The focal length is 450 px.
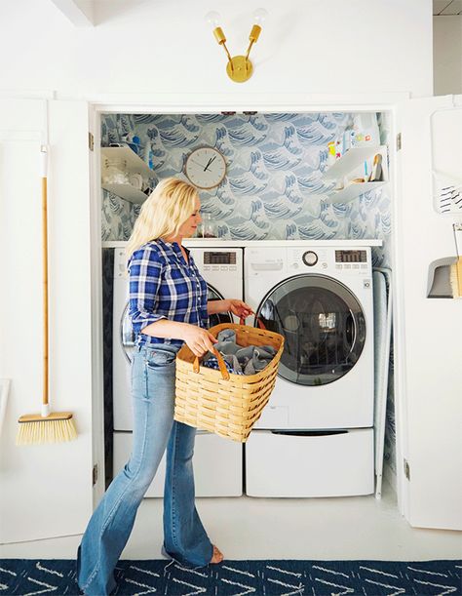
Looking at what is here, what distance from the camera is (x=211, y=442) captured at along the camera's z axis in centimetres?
232

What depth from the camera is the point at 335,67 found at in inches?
81.3

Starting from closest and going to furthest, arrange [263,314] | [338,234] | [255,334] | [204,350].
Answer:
[204,350] < [255,334] < [263,314] < [338,234]

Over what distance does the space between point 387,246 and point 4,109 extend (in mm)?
1943

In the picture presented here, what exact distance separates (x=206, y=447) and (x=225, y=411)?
1.02m

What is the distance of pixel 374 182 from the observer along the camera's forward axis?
2.39 meters

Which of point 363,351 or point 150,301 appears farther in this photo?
point 363,351

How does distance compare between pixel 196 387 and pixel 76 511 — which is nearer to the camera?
pixel 196 387

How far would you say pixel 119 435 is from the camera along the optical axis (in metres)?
2.34

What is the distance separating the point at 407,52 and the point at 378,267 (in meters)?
1.07

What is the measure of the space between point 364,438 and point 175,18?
2230mm

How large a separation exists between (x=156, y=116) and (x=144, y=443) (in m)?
2.56

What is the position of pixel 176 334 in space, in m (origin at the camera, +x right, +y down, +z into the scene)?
(-0.17, 0.11, 1.41)

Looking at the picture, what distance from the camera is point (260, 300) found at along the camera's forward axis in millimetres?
2305

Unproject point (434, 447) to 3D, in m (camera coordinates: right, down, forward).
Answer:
(0.93, 0.68, 2.04)

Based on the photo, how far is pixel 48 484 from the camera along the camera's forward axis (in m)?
1.98

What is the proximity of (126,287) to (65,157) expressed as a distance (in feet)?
2.21

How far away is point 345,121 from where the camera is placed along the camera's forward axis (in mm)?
3189

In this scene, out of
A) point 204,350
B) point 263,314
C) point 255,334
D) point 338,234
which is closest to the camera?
point 204,350

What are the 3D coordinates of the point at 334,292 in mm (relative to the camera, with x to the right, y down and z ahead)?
(531, -30, 2289)

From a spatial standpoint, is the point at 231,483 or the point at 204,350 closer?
the point at 204,350

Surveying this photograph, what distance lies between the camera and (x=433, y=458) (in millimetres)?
2039

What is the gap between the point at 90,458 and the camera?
79.1 inches
